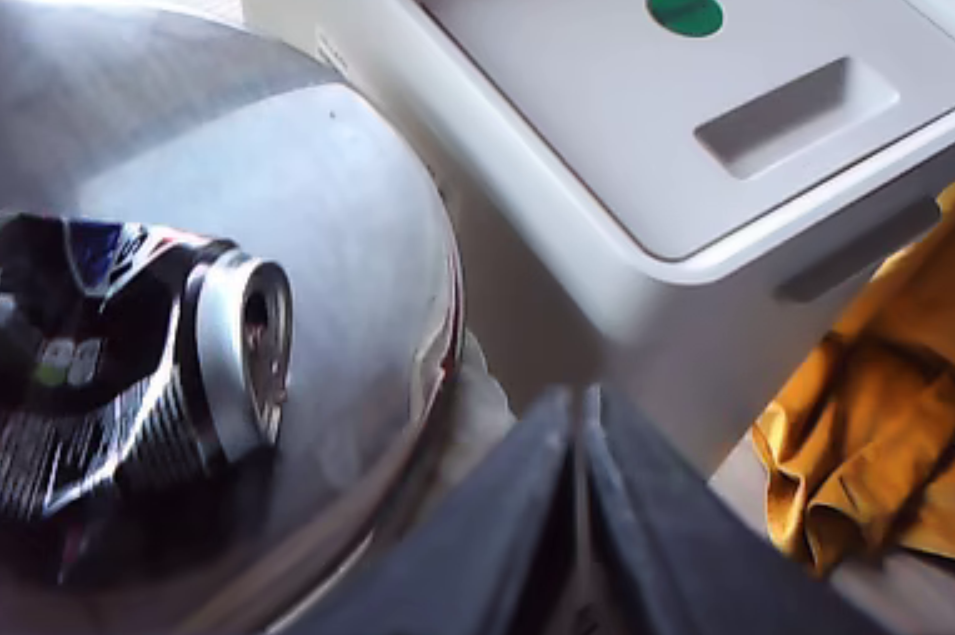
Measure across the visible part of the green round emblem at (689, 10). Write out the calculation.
Real size ≈ 3.5 cm
Opposite edges: (648, 10), (721, 10)
Size in pixels = 721 - 648 = 73 px
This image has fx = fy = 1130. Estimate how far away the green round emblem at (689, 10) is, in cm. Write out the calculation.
Depth = focal length · real size / size in pixels = 1130 · 3.5 / 73 = 54.2 cm
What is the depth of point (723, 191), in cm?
44.3
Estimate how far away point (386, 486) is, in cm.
35.1
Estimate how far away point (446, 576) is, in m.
0.088
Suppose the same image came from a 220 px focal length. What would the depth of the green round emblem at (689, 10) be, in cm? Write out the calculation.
Depth = focal length · real size / size in pixels = 220 · 3.5 / 73 = 10.5 cm
